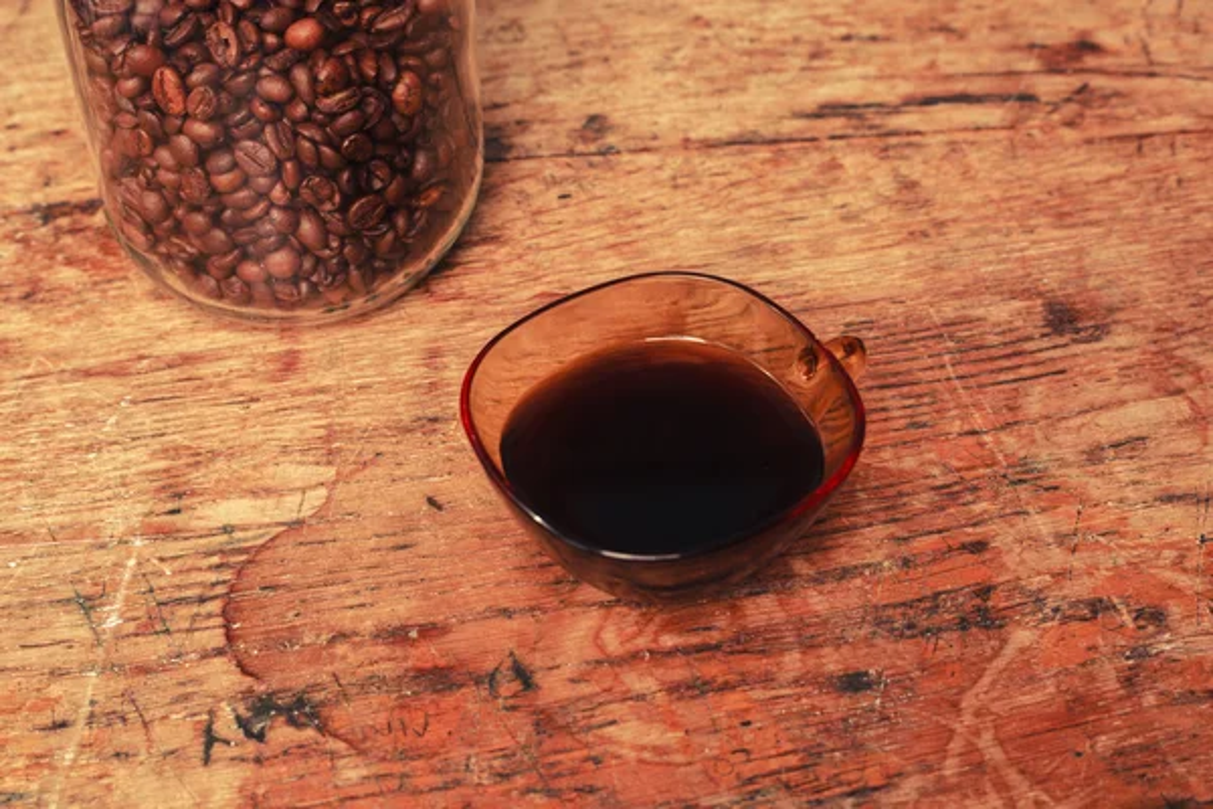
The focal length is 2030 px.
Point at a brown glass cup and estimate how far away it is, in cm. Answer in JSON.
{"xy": [647, 322], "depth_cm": 48.2}
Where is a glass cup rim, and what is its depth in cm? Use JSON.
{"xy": [706, 549], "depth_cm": 42.0}
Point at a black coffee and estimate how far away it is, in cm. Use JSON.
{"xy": [660, 450], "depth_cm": 45.7}
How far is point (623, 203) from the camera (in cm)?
56.2
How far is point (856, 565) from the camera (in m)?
0.470
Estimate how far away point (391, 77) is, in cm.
47.1
